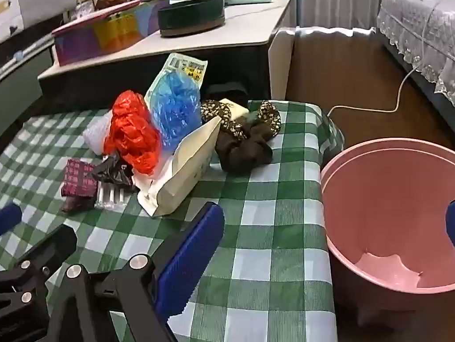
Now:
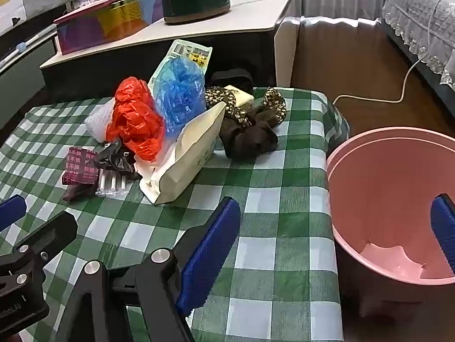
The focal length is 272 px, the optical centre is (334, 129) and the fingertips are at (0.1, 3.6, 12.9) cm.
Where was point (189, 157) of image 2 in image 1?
[186, 171]
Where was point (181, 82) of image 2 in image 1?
[176, 96]
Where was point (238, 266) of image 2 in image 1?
[234, 277]
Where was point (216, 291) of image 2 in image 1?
[214, 301]
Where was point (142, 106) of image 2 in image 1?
[138, 120]
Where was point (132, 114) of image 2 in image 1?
[129, 128]
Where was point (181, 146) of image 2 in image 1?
[178, 160]
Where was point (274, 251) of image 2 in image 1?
[269, 263]
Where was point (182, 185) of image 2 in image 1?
[179, 198]
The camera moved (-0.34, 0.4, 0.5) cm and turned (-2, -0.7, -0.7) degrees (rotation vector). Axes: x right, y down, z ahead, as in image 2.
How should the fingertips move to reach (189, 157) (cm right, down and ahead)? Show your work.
Same point in image 1: (186, 171)
Lens distortion: too large to triangulate
Estimated depth ~ 21.2 cm
Right of the camera ~ -12.6 cm
Down from the camera ~ 2.4 cm
Offset = (right, down, depth) - fingertips = (-12.6, 2.4, 21.2) - (0.1, 3.6, 12.9) = (-12.7, -1.2, 8.3) cm
Would closing now pinch that exact spot? no
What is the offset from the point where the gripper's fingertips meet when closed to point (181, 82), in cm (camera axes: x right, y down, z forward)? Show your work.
Same point in image 1: (176, 96)
Lens distortion: too large to triangulate
Estimated depth ~ 29.1 cm
Right of the camera ~ -18.7 cm
Down from the camera ~ -5.8 cm
Offset = (right, down, depth) - fingertips = (-18.7, -5.8, 29.1) - (0.1, 3.6, 12.9) = (-18.8, -9.4, 16.2) cm
Would closing now pinch that exact spot? no
